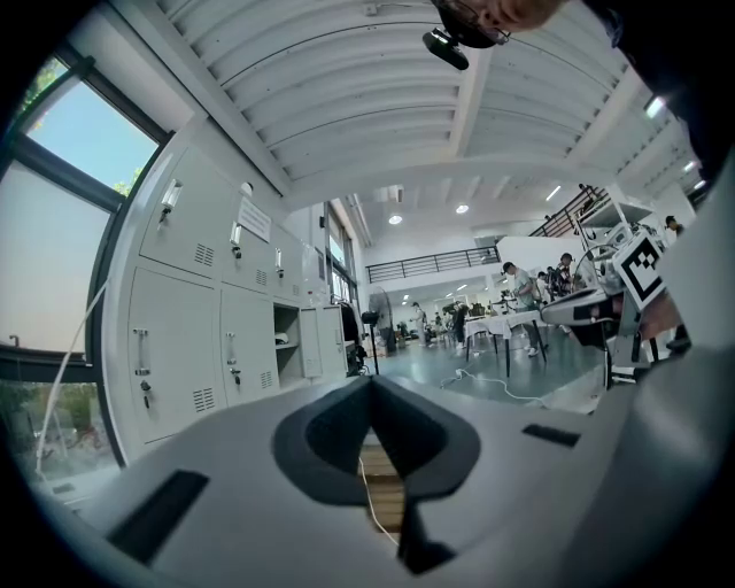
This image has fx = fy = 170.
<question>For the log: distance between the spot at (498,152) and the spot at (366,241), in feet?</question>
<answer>Approximately 16.4 ft.</answer>
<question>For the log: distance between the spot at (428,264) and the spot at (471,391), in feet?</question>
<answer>Approximately 14.5 ft.</answer>
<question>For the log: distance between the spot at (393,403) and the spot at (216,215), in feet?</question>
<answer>Approximately 2.5 ft.</answer>
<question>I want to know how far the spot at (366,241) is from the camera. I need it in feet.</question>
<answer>Approximately 20.0 ft.</answer>
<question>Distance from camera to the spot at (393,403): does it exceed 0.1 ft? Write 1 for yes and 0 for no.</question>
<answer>1</answer>
